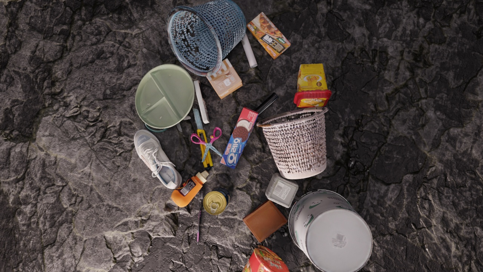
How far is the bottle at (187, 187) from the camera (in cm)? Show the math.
Edges: (173, 201), (208, 173)
Physical span across the view ≈ 15.5 cm
Span in pixels = √((208 − 173)² + (201 − 173)²) = 45 px
Focal length ≈ 350 px
Depth = focal length × physical span ÷ span in pixels = 350 × 15.5 ÷ 45 = 120.6 cm
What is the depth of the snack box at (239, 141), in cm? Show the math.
Edges: (251, 109), (227, 166)
Physical span across the view ≈ 20.8 cm
Span in pixels = √((251 − 227)² + (166 − 109)²) = 62 px
Depth = focal length × physical span ÷ span in pixels = 350 × 20.8 ÷ 62 = 117.4 cm
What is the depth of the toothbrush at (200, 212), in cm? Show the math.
Edges: (202, 189), (197, 242)
Physical span across the view ≈ 18.3 cm
Span in pixels = √((202 − 197)² + (242 − 189)²) = 53 px
Depth = focal length × physical span ÷ span in pixels = 350 × 18.3 ÷ 53 = 120.8 cm
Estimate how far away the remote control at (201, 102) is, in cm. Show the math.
Edges: (195, 80), (206, 123)
Physical span across the view ≈ 15.4 cm
Span in pixels = √((206 − 195)² + (123 − 80)²) = 44 px
Depth = focal length × physical span ÷ span in pixels = 350 × 15.4 ÷ 44 = 122.5 cm
